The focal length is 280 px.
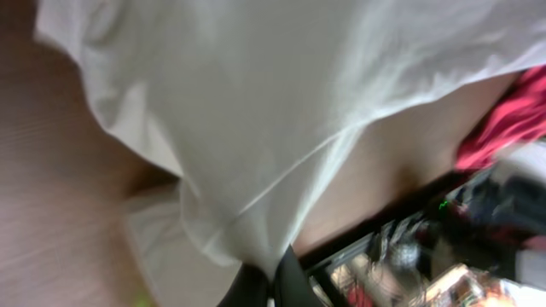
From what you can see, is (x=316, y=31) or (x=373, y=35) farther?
(x=373, y=35)

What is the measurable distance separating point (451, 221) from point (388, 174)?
7.10 inches

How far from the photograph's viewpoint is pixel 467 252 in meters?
0.43

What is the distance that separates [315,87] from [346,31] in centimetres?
4.7

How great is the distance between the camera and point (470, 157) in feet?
1.54

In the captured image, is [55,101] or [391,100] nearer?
[55,101]

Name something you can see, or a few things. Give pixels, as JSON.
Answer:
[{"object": "white cloth", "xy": [255, 128]}]

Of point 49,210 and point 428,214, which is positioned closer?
point 49,210

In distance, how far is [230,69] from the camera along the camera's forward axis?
0.588 feet

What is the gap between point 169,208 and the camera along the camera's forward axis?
22.3 cm

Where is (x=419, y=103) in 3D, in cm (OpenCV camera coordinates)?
(16.7, -5.9, 31.8)

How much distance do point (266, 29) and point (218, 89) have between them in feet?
0.16

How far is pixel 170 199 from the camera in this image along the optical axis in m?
0.22

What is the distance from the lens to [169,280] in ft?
0.91

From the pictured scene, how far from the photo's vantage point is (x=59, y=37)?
12.9 centimetres

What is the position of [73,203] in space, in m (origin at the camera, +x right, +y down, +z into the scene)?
(-0.132, 0.032, 0.181)

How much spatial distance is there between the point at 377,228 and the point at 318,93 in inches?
12.25

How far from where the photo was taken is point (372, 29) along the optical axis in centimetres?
22.1
